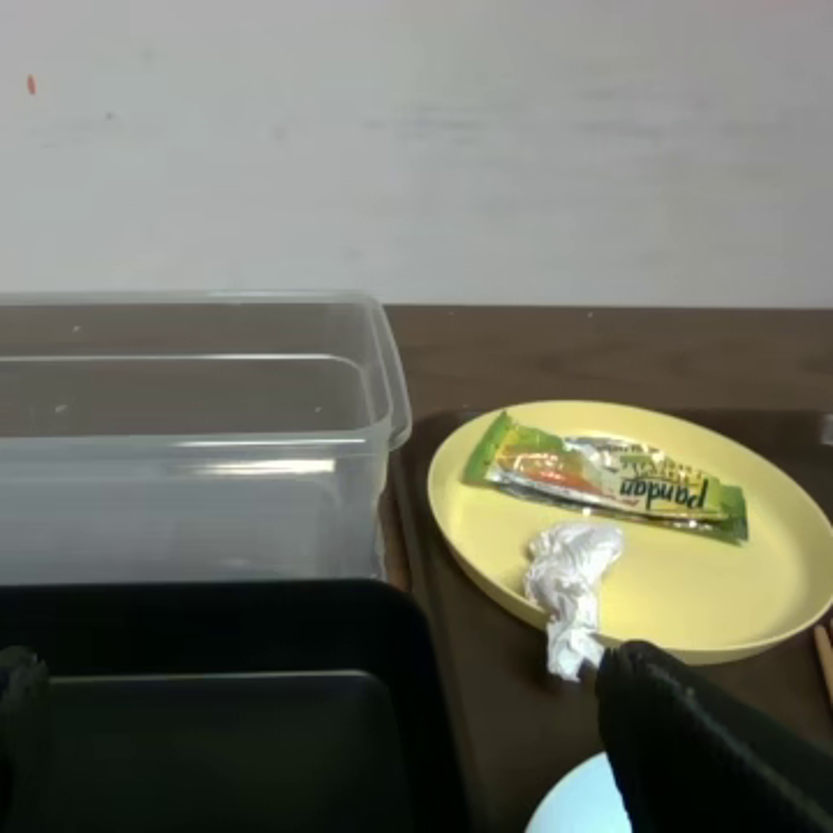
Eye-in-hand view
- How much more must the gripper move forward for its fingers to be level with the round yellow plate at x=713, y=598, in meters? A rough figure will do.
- ~0.19 meters
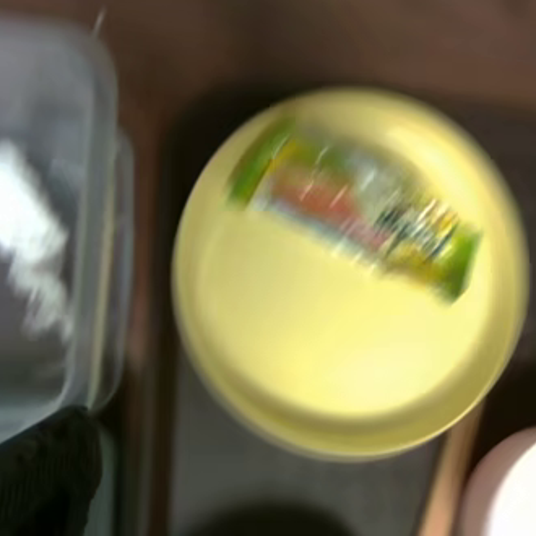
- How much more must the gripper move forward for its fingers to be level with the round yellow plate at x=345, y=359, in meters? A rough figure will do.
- ~0.15 meters
